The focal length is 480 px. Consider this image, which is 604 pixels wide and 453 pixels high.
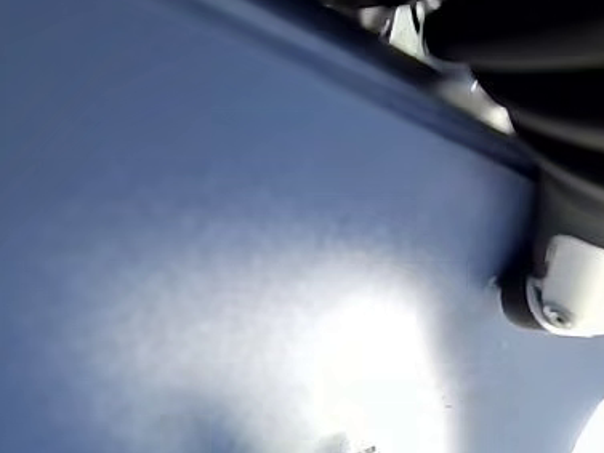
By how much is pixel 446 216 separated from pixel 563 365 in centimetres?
7.2

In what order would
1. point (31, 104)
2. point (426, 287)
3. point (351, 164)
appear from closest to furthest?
1. point (31, 104)
2. point (351, 164)
3. point (426, 287)

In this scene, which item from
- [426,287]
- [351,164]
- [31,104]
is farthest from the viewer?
[426,287]

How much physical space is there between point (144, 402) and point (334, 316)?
1.55 inches

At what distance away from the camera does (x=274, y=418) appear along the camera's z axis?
0.105m

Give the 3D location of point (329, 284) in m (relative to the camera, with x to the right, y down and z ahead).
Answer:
(0.006, 0.011, 0.095)

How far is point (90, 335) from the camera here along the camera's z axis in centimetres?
8.0

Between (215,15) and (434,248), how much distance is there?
6.2 centimetres

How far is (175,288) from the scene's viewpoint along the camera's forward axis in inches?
3.25

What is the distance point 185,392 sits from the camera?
0.306ft

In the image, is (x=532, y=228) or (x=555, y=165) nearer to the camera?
(x=555, y=165)

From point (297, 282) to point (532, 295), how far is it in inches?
2.09

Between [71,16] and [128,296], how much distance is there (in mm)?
41

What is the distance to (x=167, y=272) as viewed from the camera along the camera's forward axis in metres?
0.081

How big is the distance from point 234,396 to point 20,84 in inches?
2.62

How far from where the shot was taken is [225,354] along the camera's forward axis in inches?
3.65

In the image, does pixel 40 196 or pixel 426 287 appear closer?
pixel 40 196

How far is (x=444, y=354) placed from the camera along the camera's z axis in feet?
0.389

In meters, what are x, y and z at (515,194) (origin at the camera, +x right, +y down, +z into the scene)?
(0.046, -0.007, 0.102)

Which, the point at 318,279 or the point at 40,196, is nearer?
the point at 40,196

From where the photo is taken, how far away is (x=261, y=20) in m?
0.070

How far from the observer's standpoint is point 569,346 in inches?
5.15

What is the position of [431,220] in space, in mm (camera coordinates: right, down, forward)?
(27, -1, 98)
